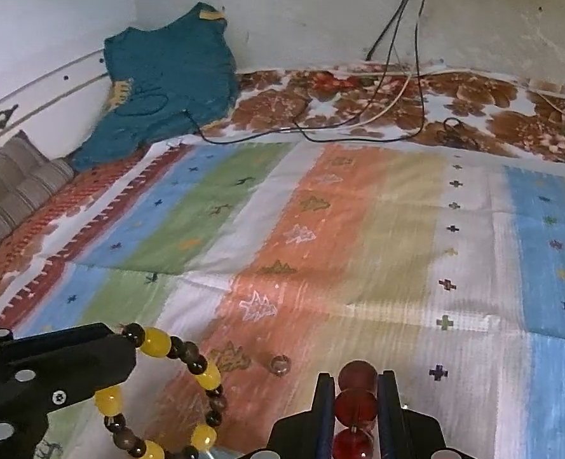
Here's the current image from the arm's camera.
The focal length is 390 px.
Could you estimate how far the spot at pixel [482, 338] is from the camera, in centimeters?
31.4

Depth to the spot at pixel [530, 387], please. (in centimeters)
26.2

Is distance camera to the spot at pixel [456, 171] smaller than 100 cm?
yes

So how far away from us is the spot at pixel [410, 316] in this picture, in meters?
0.355

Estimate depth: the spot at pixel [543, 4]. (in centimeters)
66.8

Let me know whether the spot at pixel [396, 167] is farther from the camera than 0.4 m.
yes

